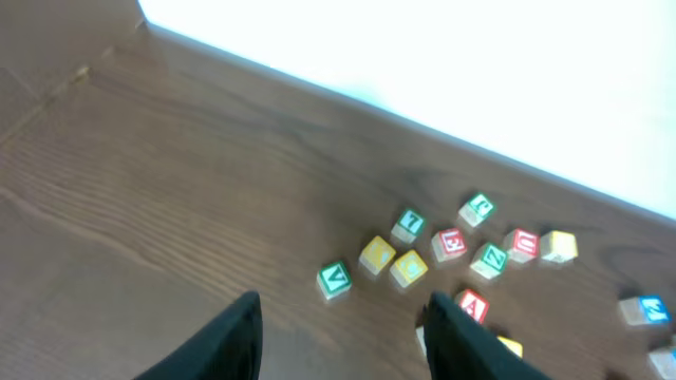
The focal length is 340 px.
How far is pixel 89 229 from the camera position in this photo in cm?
40.8

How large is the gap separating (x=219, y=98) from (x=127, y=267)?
0.270 metres

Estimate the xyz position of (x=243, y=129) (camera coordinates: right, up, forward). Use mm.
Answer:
(-142, 90, 501)

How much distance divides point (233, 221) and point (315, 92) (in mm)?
246

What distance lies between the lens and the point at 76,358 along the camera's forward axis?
1.137ft

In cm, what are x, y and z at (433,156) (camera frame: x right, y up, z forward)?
(13.9, 5.1, 51.4)

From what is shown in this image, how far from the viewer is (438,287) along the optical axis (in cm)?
42.2

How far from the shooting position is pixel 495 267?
410 millimetres

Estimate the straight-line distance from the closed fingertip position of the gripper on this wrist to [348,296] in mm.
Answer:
324

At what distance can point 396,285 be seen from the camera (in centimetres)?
41.8

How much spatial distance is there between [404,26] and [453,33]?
0.199ft

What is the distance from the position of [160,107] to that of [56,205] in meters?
0.185

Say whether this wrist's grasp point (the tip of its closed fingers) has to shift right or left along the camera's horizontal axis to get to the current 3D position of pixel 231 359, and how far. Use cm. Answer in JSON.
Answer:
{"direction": "left", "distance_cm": 2.2}

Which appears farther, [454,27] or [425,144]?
[425,144]

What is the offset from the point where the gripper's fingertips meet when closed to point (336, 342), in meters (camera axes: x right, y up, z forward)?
(-0.004, -0.136, 0.285)

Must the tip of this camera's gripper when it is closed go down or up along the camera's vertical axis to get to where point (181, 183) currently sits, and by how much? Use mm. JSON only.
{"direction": "up", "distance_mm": 44}

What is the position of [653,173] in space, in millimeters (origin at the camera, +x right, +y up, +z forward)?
(428, 23, 465)

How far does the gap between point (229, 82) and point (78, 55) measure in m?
0.218

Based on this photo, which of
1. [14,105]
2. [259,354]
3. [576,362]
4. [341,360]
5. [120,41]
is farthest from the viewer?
[120,41]

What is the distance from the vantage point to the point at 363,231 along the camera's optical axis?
1.464 feet

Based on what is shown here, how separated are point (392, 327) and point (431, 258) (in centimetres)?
10.2

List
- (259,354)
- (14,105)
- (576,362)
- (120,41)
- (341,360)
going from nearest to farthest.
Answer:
(259,354) < (341,360) < (576,362) < (14,105) < (120,41)

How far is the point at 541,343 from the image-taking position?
0.404 metres

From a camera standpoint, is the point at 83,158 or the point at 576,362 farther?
the point at 83,158

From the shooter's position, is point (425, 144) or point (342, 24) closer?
point (342, 24)

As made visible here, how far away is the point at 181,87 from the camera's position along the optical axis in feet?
1.722

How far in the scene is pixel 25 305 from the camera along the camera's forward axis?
1.193ft
